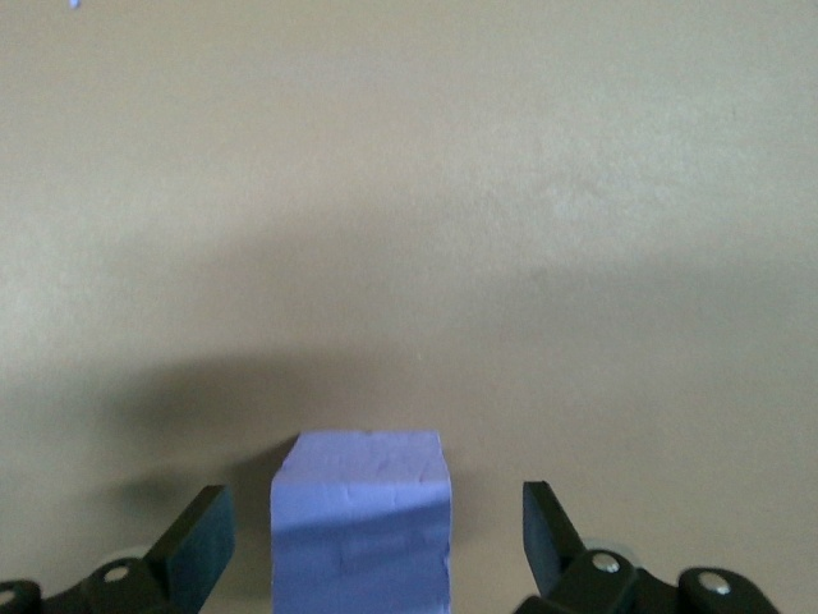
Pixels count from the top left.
Measured in the wrist cam image, the purple cube @ 361,525's vertical distance from the end effector's aim line is 1 centimetre down.
